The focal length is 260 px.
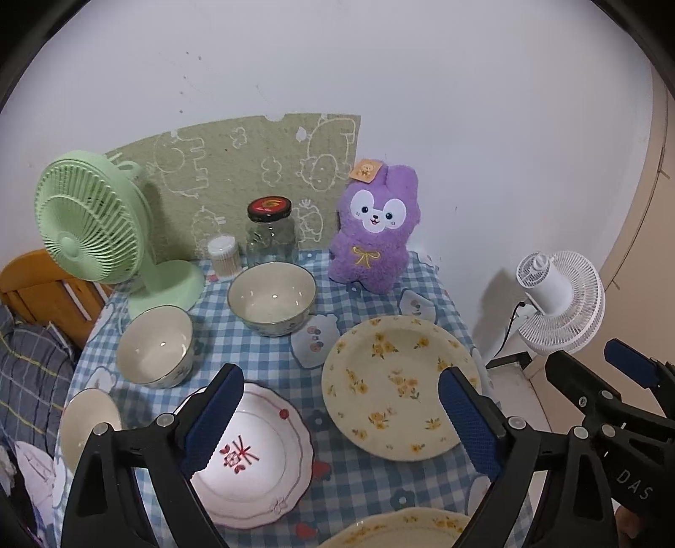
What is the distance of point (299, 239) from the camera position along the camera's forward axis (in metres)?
0.505

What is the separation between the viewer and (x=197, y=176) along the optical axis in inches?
14.82

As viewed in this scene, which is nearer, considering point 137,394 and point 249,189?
point 137,394

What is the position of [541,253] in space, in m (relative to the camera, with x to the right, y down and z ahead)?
(0.447, -0.091, 0.446)

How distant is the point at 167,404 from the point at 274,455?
6.55 inches

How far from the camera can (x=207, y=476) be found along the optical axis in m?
0.212

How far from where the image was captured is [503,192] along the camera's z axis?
47.1 cm

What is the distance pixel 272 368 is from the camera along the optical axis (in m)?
0.334

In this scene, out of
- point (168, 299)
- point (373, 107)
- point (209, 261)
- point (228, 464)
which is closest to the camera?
point (228, 464)

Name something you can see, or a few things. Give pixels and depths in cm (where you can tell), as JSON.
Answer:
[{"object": "jar", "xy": [270, 232], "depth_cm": 38.0}, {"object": "purple plush bunny", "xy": [373, 232], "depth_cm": 39.6}, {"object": "fan", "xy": [97, 227]}, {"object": "desk", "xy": [262, 363], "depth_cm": 33.9}]

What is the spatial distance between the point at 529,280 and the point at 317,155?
502mm

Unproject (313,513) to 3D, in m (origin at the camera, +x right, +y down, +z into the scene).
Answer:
(-0.029, 0.232, 0.202)

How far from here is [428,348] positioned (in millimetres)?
348

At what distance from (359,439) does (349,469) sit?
0.145ft

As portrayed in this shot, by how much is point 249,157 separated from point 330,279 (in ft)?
0.862

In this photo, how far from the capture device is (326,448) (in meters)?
0.262

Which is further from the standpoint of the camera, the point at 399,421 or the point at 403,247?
the point at 403,247

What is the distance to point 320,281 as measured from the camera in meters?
0.464
